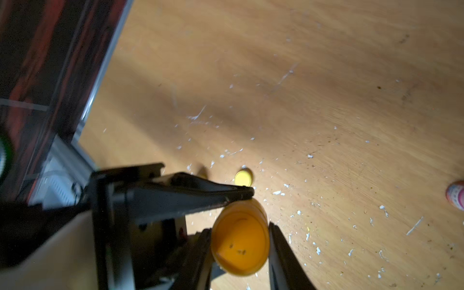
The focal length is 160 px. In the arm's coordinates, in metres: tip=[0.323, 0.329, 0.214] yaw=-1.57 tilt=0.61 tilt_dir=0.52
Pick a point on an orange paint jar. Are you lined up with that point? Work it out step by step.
Orange paint jar: pixel (240, 242)
Spot straight below the gripper: (235, 236)
Offset right in the image ≈ 0.007 m
Offset up in the image ≈ 0.003 m
Image right, in the arm's axes = (cos(yaw), sin(yaw)) = (cos(-1.57), sin(-1.57)) = (0.001, -1.000)
Image up, in the arm's axes = (-sin(yaw), cos(yaw)) = (1.000, 0.001)
Move = offset right · image right + offset up · image up = 0.007 · (0.001, -1.000) + 0.003 · (1.000, 0.001) = (0.003, -0.007) m
New position = tip + move = (0.323, 0.329) + (0.003, -0.007) = (0.326, 0.322) m
Distance to move = √(0.003² + (-0.007)²) = 0.008 m
Lined up (within 0.02 m)? 0.008 < 0.02, so yes
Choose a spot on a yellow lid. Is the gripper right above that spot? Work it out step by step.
Yellow lid: pixel (243, 178)
Spot straight below the gripper: (235, 236)
Offset right in the image ≈ -0.053 m (measured in the arm's xy plane; from this camera angle, the point appears right of the landing spot)
Offset up in the image ≈ 0.002 m
Image right, in the arm's axes = (cos(yaw), sin(yaw)) = (cos(-1.57), sin(-1.57)) = (0.001, -1.000)
Image up, in the arm's axes = (-sin(yaw), cos(yaw)) = (1.000, 0.001)
Move = offset right · image right + offset up · image up = -0.053 · (0.001, -1.000) + 0.002 · (1.000, 0.001) = (0.002, 0.053) m
New position = tip + move = (0.323, 0.329) + (0.002, 0.053) = (0.325, 0.382) m
Distance to move = √(0.002² + 0.053²) = 0.053 m
Lined up (within 0.02 m)? 0.053 ≥ 0.02, so no
